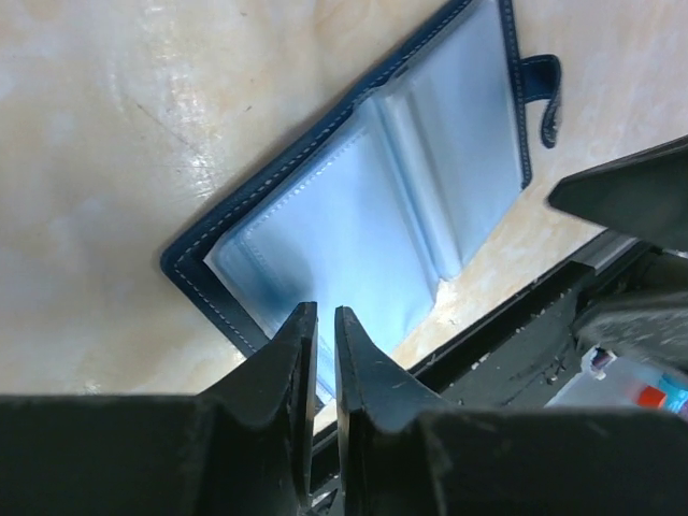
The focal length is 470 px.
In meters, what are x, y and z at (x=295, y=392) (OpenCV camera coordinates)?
(-0.010, 0.026, 0.091)

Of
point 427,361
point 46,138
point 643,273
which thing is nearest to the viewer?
point 46,138

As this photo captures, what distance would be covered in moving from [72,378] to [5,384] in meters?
0.01

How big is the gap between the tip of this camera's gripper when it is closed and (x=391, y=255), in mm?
39

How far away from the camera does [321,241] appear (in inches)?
5.83

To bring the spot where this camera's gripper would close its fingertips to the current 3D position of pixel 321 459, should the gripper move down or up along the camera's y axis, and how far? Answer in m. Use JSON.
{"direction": "down", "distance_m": 0.078}

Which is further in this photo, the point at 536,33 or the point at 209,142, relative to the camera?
the point at 536,33

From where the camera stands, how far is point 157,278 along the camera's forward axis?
0.13 metres

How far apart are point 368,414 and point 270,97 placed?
95 mm

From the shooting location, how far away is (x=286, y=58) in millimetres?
128

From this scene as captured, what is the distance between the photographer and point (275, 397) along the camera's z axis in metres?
0.08

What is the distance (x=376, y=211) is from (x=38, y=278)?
10.1cm

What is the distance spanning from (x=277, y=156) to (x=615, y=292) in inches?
14.27

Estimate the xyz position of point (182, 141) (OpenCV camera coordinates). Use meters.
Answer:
(-0.042, -0.030, 0.117)

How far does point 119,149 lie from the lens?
0.11 m

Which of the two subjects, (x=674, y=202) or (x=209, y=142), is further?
(x=674, y=202)

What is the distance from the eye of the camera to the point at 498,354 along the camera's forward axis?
301mm

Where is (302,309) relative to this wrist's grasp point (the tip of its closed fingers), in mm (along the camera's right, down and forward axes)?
(-5, -4, -12)

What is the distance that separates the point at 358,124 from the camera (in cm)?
14.3

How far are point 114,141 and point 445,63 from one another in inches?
4.25

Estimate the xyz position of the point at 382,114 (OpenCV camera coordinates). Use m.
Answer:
(0.012, -0.045, 0.148)

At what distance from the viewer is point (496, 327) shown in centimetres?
30.4

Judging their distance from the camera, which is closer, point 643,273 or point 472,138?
point 472,138

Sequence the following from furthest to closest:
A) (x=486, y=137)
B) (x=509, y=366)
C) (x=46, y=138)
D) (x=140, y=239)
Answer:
(x=509, y=366) > (x=486, y=137) > (x=140, y=239) > (x=46, y=138)

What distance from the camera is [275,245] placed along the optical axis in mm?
138

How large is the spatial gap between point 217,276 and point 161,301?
1.7cm

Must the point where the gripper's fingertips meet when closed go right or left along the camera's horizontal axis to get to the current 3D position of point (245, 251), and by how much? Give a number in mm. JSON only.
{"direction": "left", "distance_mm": 21}
